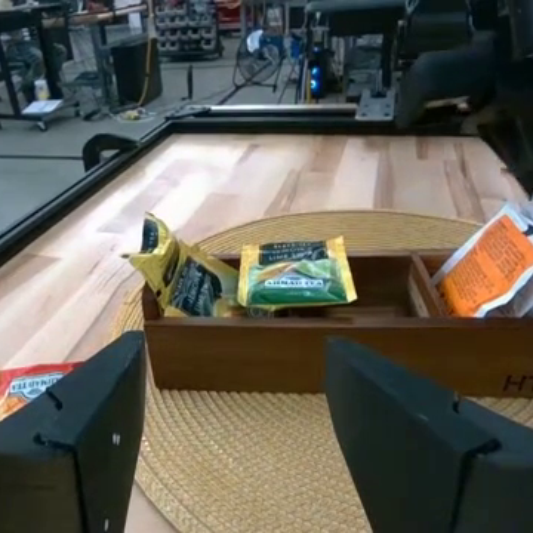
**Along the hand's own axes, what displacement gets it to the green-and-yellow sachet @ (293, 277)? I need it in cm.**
4.5 centimetres to the right / 4.2 centimetres down / 15.9 centimetres forward

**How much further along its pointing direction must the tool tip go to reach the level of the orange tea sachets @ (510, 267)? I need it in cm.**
13.0 centimetres

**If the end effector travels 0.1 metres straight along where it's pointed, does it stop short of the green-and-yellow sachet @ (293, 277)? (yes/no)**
Yes

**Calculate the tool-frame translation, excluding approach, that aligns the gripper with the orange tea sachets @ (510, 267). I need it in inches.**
5.8 inches to the right / 1.0 inches down

